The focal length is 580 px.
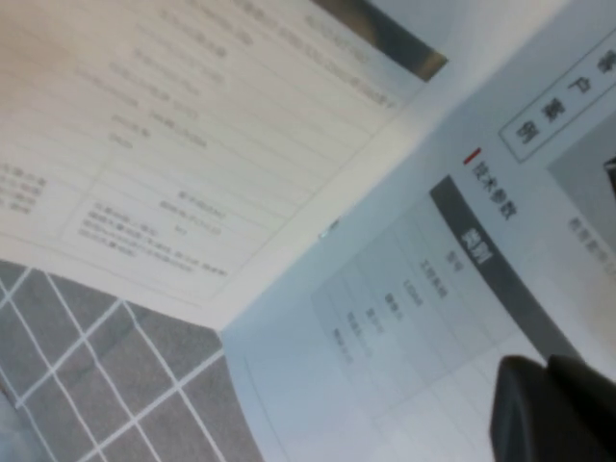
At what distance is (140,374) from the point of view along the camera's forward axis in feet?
0.894

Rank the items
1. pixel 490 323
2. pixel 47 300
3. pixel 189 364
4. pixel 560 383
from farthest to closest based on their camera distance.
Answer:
pixel 47 300, pixel 189 364, pixel 490 323, pixel 560 383

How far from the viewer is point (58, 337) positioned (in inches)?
11.84

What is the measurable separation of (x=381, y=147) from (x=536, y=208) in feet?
0.151

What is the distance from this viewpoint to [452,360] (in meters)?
0.162

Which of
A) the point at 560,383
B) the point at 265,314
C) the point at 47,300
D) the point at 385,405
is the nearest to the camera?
the point at 560,383

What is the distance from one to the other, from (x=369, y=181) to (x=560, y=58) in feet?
0.198

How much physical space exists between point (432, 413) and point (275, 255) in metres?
0.071

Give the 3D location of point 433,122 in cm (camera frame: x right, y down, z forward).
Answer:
(3.5, -3.3, 15.9)

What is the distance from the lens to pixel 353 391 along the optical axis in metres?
0.184

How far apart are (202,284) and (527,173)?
0.370ft

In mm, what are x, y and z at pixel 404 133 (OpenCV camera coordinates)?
(28, -31, 163)

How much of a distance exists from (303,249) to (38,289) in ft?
0.573

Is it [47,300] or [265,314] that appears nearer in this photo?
[265,314]

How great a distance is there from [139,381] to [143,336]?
0.96 inches

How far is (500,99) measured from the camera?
0.146 metres

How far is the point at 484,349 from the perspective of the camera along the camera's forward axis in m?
0.156

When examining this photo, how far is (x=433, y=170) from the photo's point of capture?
16.0 cm

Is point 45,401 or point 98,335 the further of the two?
point 45,401

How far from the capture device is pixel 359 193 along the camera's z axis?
7.00 inches

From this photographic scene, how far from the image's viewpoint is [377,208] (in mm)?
174

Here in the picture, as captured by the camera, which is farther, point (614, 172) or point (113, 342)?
point (113, 342)

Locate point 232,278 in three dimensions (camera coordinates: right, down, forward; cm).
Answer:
(-2.6, 1.2, 20.3)
